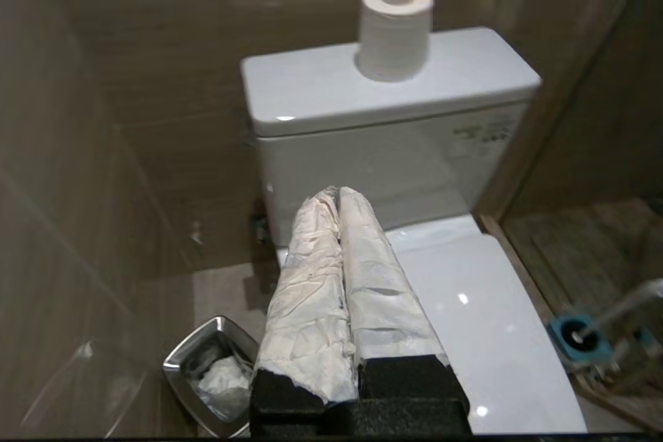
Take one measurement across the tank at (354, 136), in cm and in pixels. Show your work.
Actual size ~ 41.3 cm
Endpoints: (258, 153), (527, 107)
Size in pixels = sqrt((527 - 258)**2 + (153 - 107)**2) = 273 px
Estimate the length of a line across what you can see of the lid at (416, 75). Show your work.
Actual size ~ 42.3 cm
Endpoints: (246, 99), (524, 60)
Size in pixels = sqrt((524 - 246)**2 + (99 - 60)**2) = 281 px
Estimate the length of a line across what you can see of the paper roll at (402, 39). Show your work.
Actual size ~ 9.6 cm
Endpoints: (359, 36), (428, 42)
Size in pixels = sqrt((428 - 359)**2 + (42 - 36)**2) = 69 px
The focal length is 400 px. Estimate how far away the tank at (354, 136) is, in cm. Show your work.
Depth = focal length * actual size / size in pixels = 400 * 41.3 / 273 = 60.5 cm
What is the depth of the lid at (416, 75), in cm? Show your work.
Depth = focal length * actual size / size in pixels = 400 * 42.3 / 281 = 60.2 cm
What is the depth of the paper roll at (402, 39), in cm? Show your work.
Depth = focal length * actual size / size in pixels = 400 * 9.6 / 69 = 55.7 cm
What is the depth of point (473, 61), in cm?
59.9
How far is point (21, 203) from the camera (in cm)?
42.1
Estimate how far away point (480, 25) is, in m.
0.74
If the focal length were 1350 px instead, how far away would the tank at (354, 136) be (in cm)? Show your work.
Depth = focal length * actual size / size in pixels = 1350 * 41.3 / 273 = 204.2 cm
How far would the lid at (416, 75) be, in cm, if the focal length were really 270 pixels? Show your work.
Depth = focal length * actual size / size in pixels = 270 * 42.3 / 281 = 40.6 cm
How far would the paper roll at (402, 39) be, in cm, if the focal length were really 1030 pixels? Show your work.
Depth = focal length * actual size / size in pixels = 1030 * 9.6 / 69 = 143.3 cm
